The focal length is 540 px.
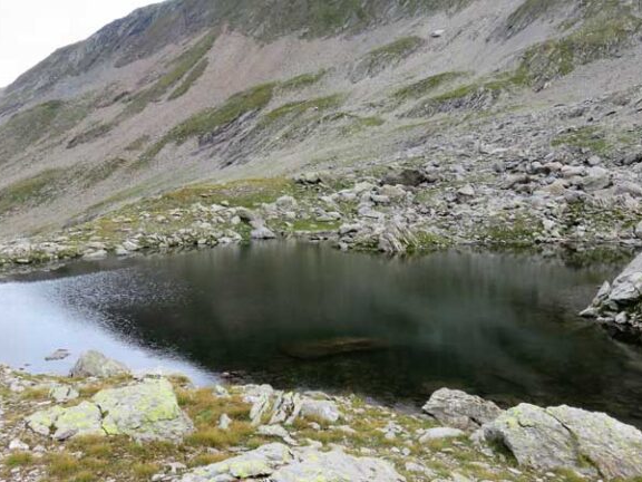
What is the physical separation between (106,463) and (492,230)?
188 feet

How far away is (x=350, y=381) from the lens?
2788 centimetres

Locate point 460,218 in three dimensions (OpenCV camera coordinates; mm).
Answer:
(17715, -2889, 68989)

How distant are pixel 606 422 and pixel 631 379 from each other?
405 inches

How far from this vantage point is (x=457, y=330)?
35463 mm

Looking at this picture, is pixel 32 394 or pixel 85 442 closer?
pixel 85 442

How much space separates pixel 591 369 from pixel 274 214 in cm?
5274

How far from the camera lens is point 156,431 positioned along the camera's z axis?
16640 mm

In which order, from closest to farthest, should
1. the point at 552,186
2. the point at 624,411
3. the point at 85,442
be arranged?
the point at 85,442 → the point at 624,411 → the point at 552,186

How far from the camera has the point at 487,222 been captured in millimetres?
66631

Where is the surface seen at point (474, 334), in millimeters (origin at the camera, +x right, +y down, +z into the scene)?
(9793, 5954, 34812)

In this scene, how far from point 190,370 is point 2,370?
900 cm

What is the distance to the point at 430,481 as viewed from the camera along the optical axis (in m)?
15.1

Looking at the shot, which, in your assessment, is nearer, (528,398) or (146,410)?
(146,410)

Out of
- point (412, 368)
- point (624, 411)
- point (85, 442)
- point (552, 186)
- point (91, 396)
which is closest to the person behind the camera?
point (85, 442)

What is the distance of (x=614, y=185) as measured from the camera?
213ft

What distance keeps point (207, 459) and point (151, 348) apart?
20.1m

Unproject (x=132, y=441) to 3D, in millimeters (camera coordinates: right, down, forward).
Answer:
(-5581, 5909, 16011)

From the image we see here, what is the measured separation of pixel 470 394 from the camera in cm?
2556

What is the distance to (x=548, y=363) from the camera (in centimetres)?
2980

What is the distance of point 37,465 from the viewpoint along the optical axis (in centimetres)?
1465

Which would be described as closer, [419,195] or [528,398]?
[528,398]

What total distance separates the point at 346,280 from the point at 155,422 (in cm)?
3340
